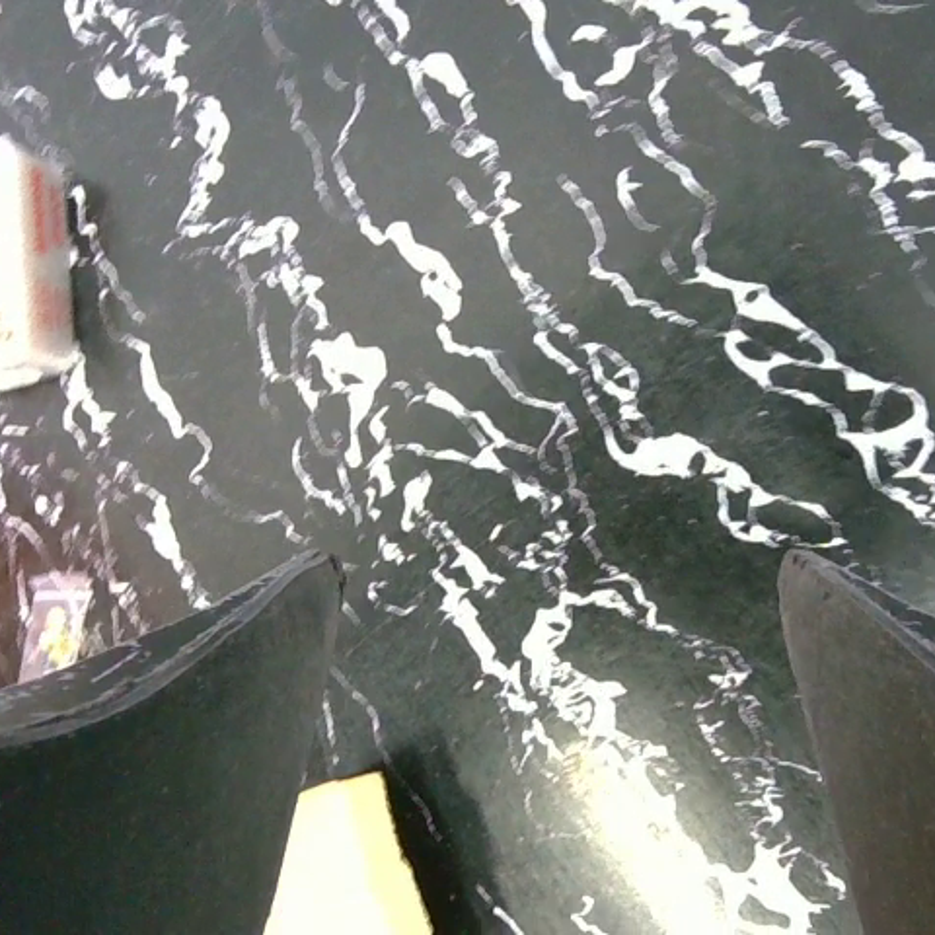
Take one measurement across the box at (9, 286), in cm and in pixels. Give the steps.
Physical size ≈ 12.1 cm
Endpoints: (9, 139), (9, 388)
Size in the image = 388 − 139 = 249 px
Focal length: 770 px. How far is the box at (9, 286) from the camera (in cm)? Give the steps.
Depth = focal length × physical size ÷ size in the image = 770 × 12.1 ÷ 249 = 37.4 cm
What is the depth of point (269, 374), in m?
0.34
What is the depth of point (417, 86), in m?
0.32
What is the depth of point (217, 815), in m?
0.10
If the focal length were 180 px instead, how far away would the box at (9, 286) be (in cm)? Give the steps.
Depth = focal length × physical size ÷ size in the image = 180 × 12.1 ÷ 249 = 8.7 cm
